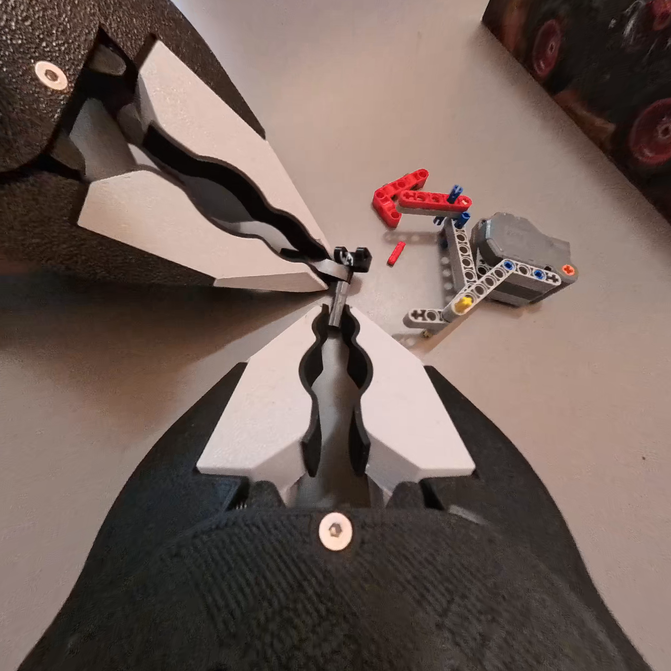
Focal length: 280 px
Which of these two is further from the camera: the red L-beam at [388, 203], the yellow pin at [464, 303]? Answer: The red L-beam
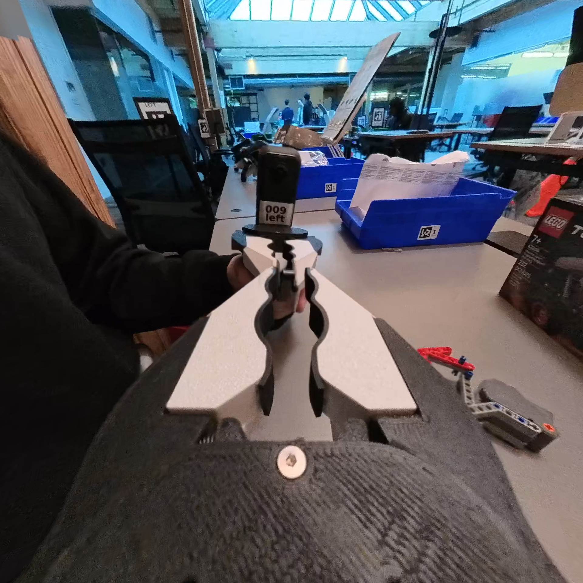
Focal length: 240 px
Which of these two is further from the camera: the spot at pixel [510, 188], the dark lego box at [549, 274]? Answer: The spot at pixel [510, 188]
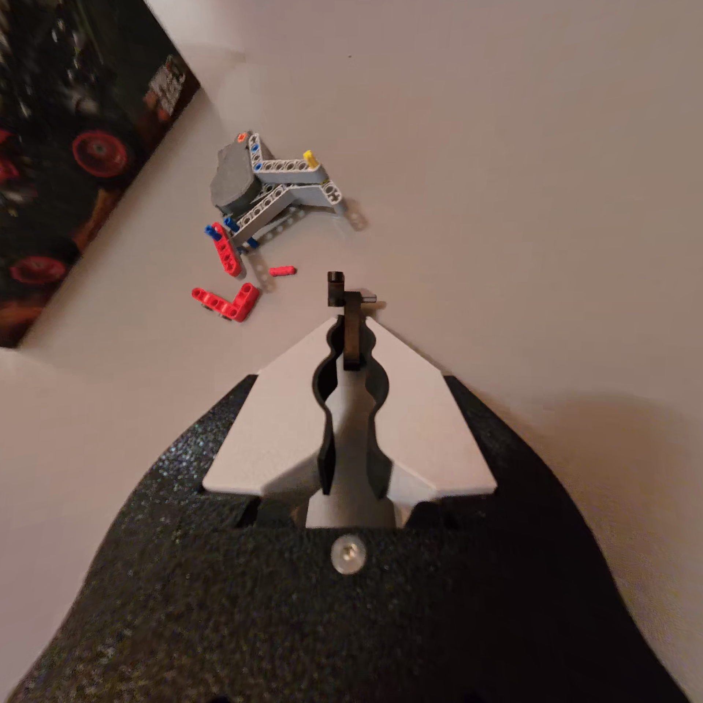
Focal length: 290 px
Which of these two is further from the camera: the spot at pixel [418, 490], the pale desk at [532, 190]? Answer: The pale desk at [532, 190]
